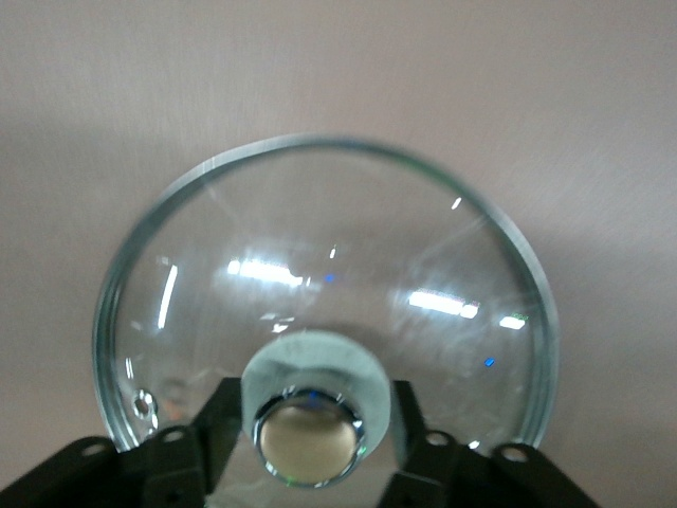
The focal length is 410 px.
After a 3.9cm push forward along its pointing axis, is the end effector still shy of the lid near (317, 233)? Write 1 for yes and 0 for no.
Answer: 1
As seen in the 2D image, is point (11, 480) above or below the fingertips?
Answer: below
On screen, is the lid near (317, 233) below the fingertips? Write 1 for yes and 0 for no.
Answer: 0
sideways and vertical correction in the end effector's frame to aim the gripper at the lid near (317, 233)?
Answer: left by 0.2cm / up by 7.1cm
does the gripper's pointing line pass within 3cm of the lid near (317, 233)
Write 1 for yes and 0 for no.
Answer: 0
